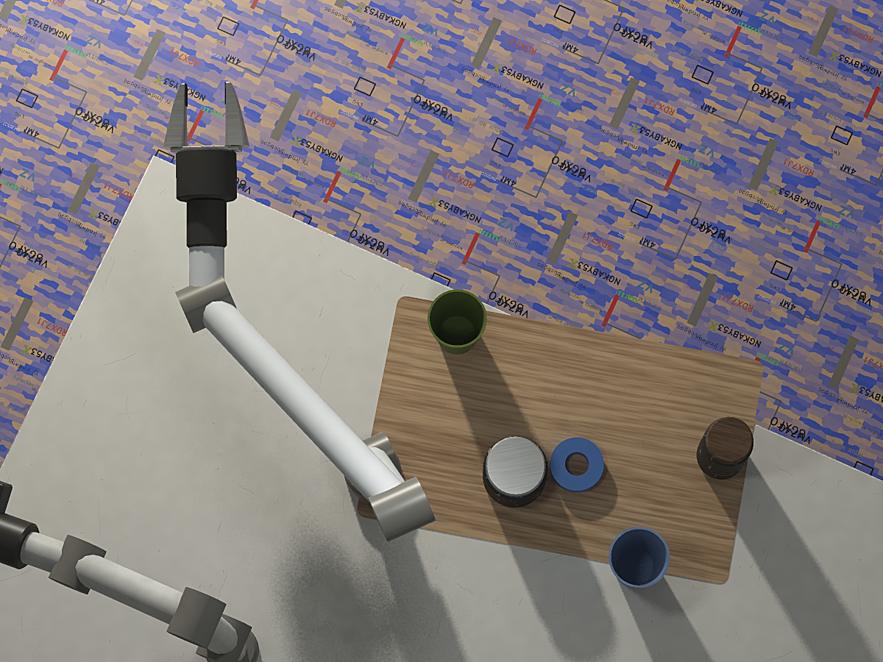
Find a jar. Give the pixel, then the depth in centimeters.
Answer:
(514, 471), 398.8 centimeters

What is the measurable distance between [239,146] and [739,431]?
0.742m

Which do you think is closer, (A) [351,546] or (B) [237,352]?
(B) [237,352]

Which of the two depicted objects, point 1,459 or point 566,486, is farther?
point 1,459

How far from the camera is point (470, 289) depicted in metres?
4.865

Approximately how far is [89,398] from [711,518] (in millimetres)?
850

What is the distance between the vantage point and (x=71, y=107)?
4.925 meters

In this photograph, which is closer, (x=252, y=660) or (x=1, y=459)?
(x=252, y=660)

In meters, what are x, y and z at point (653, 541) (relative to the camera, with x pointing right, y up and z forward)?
(0.277, -0.274, 3.989)

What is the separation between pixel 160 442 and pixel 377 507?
1.802 feet

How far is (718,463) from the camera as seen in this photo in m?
3.962

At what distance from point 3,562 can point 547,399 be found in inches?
30.44

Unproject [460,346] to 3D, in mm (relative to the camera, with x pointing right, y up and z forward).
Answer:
(25, -20, 4005)

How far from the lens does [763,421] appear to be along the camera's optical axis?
4.822m

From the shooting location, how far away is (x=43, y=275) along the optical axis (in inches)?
191.85

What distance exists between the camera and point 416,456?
4.090 metres

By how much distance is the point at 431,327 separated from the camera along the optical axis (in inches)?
158.03

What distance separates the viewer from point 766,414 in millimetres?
4824
